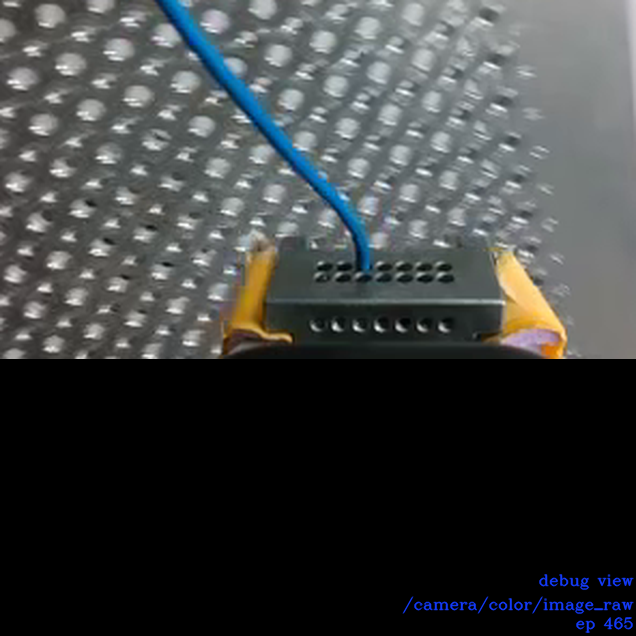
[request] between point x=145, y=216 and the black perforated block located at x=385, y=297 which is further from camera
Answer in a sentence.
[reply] Point x=145, y=216 is further.
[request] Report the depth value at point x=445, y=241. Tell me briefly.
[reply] Looks like 31.4 centimeters.
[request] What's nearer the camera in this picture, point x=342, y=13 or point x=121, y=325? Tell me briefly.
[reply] Point x=342, y=13.
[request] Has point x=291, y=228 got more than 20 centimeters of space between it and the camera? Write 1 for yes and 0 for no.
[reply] 1
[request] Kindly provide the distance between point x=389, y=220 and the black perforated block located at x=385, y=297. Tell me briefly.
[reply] Around 19.9 centimeters, point to point.
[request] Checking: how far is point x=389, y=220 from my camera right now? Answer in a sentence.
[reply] The camera is 30.8 centimeters from point x=389, y=220.
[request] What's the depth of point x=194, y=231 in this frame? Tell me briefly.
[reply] 30.3 centimeters or so.
